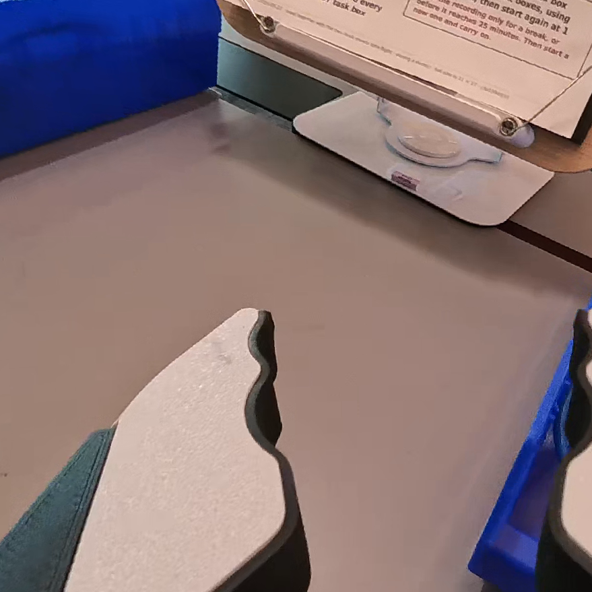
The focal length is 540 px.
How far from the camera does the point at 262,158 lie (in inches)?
19.40

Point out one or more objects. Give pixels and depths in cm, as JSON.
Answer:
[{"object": "table", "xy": [56, 326], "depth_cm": 34.3}]

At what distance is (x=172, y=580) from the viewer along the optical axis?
0.068 metres

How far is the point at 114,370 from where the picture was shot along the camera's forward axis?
31.9 cm

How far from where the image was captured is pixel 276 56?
0.658 metres

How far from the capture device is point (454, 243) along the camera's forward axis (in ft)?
1.383
